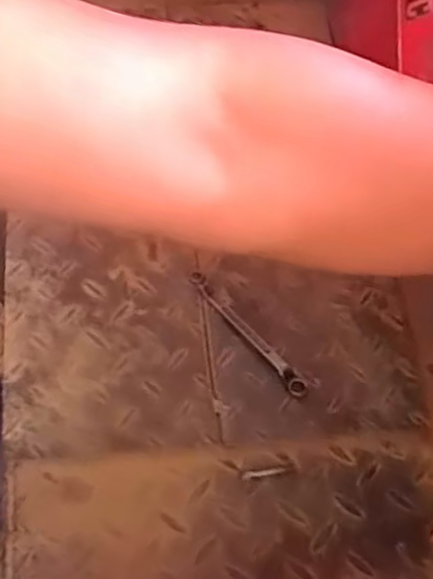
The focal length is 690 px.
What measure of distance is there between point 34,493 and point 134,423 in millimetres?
92

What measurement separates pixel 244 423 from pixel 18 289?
22.5 centimetres

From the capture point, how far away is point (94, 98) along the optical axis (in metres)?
0.246

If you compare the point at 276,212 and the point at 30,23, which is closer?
the point at 30,23

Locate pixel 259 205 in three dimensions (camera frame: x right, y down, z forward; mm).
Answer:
(18, -34, 287)

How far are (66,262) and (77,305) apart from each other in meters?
0.044

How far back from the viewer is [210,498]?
0.523 metres

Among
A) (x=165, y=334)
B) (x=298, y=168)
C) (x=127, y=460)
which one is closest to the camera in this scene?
(x=298, y=168)

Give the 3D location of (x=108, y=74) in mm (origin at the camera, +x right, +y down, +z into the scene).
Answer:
(-38, -76, 249)

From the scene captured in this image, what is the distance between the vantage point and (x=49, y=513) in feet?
1.652

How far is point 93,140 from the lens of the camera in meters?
0.248

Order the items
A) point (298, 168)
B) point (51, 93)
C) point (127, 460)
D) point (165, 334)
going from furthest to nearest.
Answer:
point (165, 334), point (127, 460), point (298, 168), point (51, 93)

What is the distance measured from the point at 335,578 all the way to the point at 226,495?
0.102 metres

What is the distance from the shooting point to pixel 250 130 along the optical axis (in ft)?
0.908

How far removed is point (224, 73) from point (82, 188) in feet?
0.239

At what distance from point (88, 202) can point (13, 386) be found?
331 millimetres

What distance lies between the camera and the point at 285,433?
554 mm

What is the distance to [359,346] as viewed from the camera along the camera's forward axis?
0.589m

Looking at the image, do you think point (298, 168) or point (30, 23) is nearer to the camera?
point (30, 23)

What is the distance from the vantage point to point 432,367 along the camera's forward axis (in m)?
0.600

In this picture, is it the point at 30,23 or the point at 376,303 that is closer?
the point at 30,23

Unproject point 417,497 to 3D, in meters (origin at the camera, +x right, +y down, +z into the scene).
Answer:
(0.162, 0.167, 0.546)

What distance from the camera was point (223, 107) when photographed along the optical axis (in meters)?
0.271
